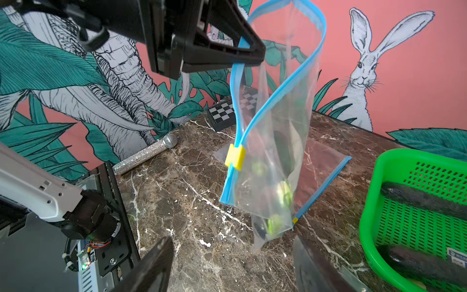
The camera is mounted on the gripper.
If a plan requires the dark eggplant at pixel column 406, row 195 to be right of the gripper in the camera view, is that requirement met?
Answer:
yes
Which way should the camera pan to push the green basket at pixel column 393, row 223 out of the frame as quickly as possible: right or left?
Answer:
left
